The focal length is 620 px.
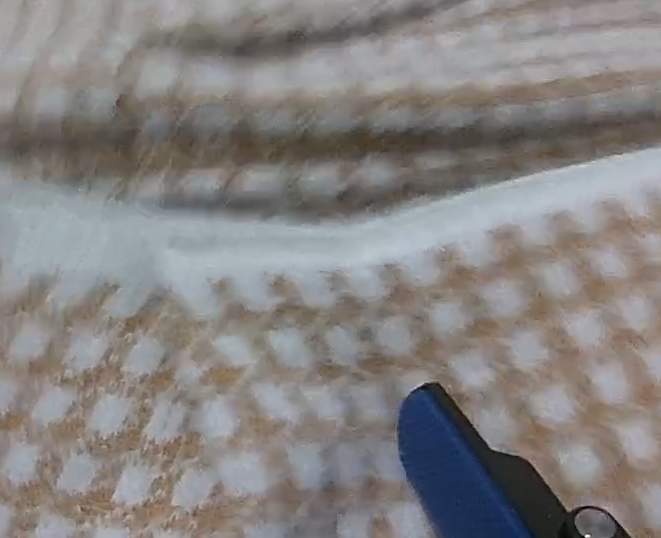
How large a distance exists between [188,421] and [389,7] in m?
0.125

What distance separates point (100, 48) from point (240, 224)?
6.0 cm

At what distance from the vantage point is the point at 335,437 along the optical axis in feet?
0.377

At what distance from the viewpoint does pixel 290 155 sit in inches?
5.62

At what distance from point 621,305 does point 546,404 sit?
0.028 meters

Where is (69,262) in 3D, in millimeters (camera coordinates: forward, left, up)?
(128, 58, 1)

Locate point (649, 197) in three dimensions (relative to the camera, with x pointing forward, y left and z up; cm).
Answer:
(14.0, -8.2, 1.5)

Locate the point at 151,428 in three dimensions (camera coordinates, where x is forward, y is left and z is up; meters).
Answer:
(0.114, 0.034, -0.032)

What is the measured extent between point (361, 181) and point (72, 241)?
0.226 ft

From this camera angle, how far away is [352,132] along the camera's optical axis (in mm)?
142

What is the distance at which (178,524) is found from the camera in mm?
105

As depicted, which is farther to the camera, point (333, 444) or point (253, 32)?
point (253, 32)

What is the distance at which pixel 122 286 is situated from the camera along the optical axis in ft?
0.423

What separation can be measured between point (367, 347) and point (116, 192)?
2.73 inches

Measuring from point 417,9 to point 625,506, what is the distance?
0.453ft

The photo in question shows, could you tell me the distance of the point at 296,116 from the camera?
0.463 feet

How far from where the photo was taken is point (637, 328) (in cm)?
12.1

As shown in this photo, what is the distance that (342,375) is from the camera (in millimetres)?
123

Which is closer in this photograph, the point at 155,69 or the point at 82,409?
the point at 82,409

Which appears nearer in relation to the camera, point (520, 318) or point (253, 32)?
point (520, 318)

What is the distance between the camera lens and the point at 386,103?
0.466ft
